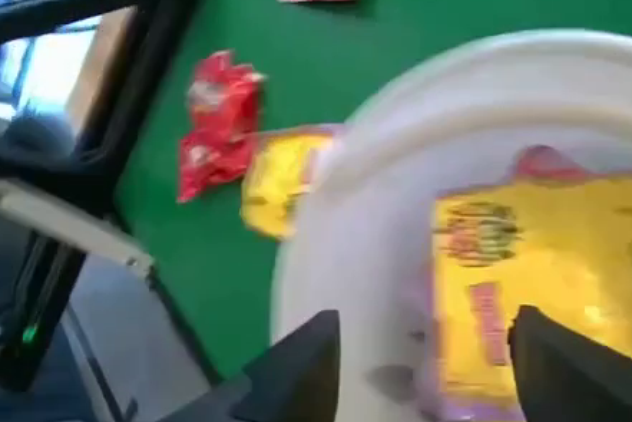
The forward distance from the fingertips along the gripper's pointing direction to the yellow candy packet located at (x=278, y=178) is 21.3 cm.
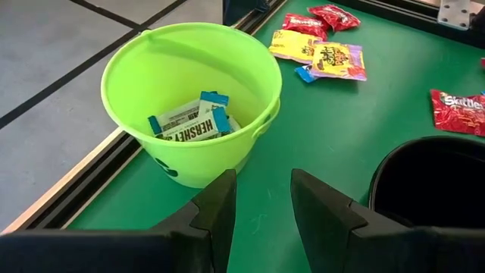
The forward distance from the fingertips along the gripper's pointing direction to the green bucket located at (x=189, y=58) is 17.2 cm.
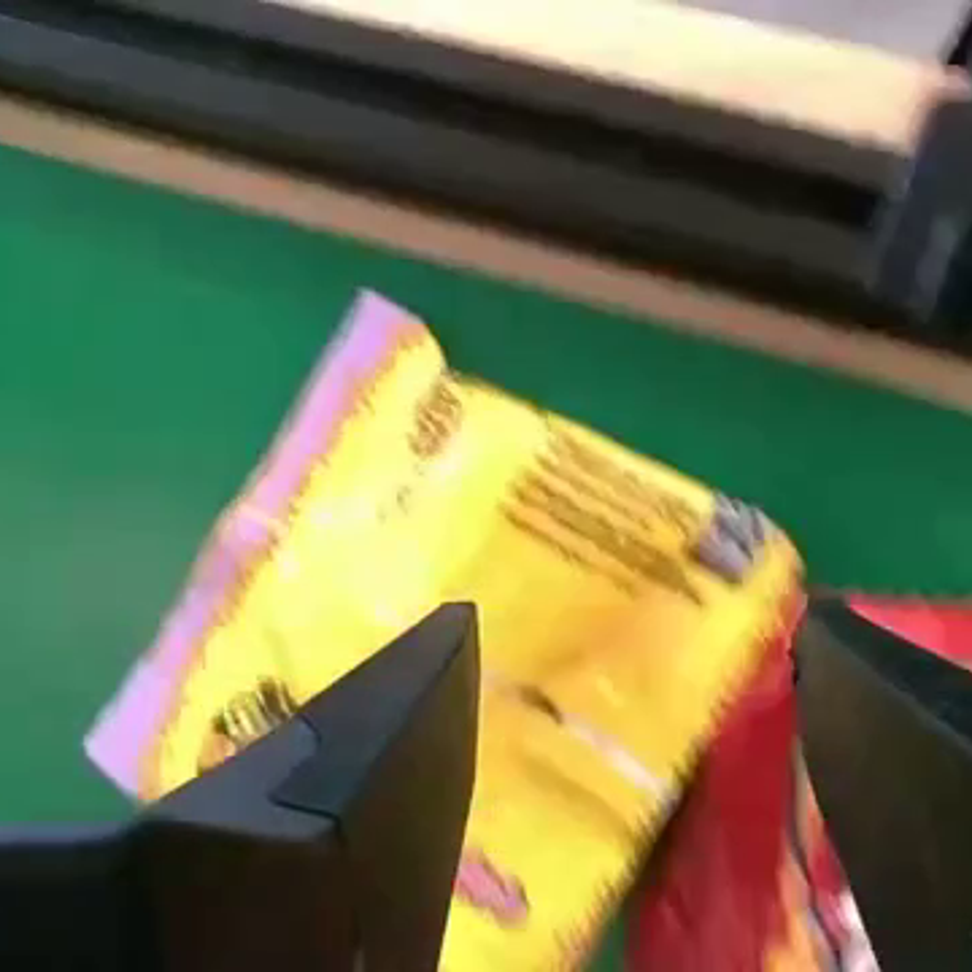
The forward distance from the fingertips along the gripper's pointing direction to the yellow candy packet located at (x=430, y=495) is 2.3 cm.
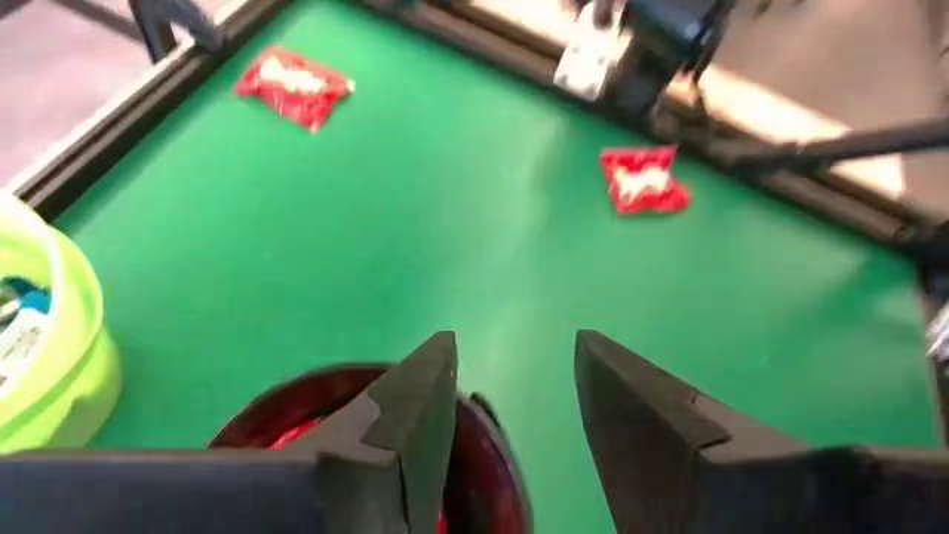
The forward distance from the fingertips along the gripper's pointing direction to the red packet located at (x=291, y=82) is 36.6 cm.
